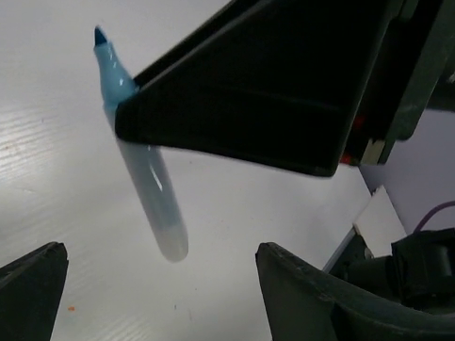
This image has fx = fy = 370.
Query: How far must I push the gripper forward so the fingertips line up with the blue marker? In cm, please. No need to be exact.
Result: Still 2 centimeters.
